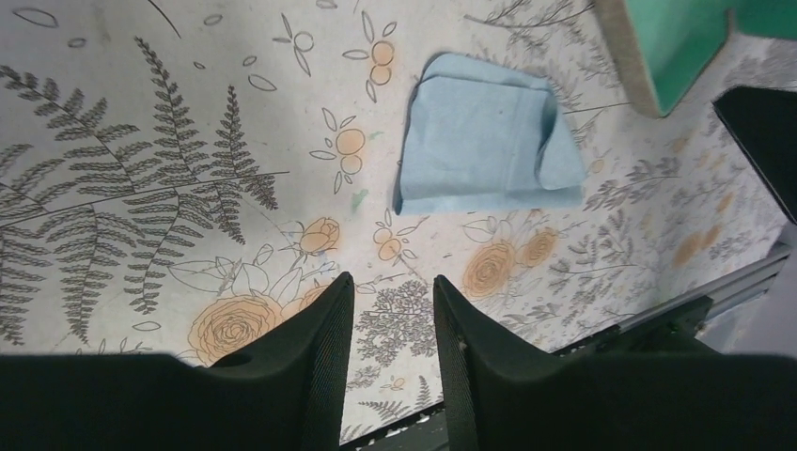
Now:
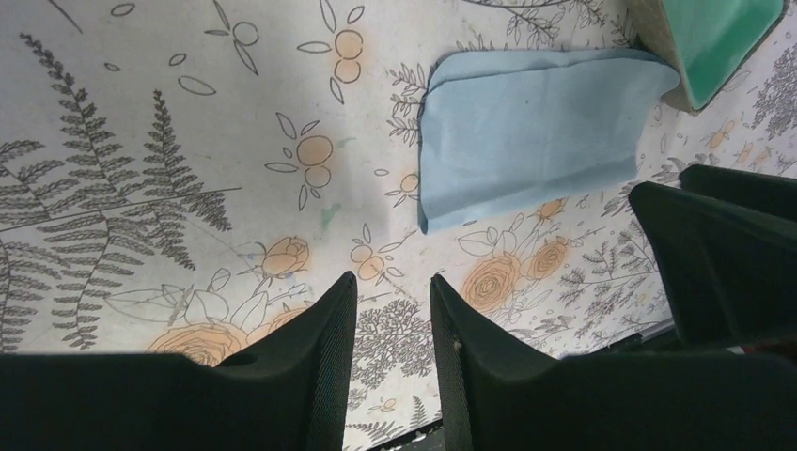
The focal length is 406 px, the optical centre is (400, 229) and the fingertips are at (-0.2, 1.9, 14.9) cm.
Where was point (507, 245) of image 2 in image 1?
[504, 233]
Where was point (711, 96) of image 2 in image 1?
[672, 106]
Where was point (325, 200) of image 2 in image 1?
[356, 186]
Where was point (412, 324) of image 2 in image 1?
[421, 305]
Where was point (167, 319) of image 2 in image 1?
[217, 290]
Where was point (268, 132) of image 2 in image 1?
[314, 124]
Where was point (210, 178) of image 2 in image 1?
[265, 162]
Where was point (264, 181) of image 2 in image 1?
[308, 167]
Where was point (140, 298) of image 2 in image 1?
[197, 268]
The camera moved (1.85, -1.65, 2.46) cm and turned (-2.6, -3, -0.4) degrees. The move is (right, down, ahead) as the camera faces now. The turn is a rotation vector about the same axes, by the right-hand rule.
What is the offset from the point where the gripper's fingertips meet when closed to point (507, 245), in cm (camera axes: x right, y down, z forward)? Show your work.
Match in image 1: (504, 233)
Lens distortion: small
Corrected for the turn = (504, 233) rotated by (2.6, 3, 0.4) degrees = (527, 215)
Disparity in y = 215 - 245 = -30 px
Pixels from centre = 215 - 229 = -14 px
Depth = (focal length * move down - pixels from centre * move ahead) / disparity = (406 * (-1.65) - (-14) * 2.46) / (-30) = (-669.9 - (-34.44)) / (-30) = -635.46 / (-30) = 21.2 cm
Right of the camera = (x - centre x) * depth / focal length = (507 - 400) * 21.2 / 406 = 5.6 cm
Down from the camera = (y - centre y) * depth / focal length = (245 - 229) * 21.2 / 406 = 0.8 cm
Offset = (right, down, depth) - fingertips = (5.6, 0.8, 21.2) - (-0.2, 1.9, 14.9) = (5.8, -1.1, 6.3) cm
Between the fingers? no
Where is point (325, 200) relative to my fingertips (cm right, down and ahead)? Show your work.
Match in image 1: (356, 186)
Lens distortion: small
Corrected for the turn = (356, 186) rotated by (2.6, 3, 0.4) degrees = (378, 167)
Disparity in x = 378 - 325 = 53 px
Pixels from centre = 378 - 400 = -22 px
Depth = (focal length * move right - pixels from centre * move ahead) / disparity = (406 * 1.85 - (-22) * 2.46) / 53 = (751.1 - (-54.12)) / 53 = 805.22 / 53 = 15.2 cm
Right of the camera = (x - centre x) * depth / focal length = (325 - 400) * 15.2 / 406 = -2.8 cm
Down from the camera = (y - centre y) * depth / focal length = (200 - 229) * 15.2 / 406 = -1.1 cm
Offset = (right, down, depth) - fingertips = (-2.8, -1.1, 15.2) - (-0.2, 1.9, 14.9) = (-2.6, -3.0, 0.3) cm
Between the fingers? no
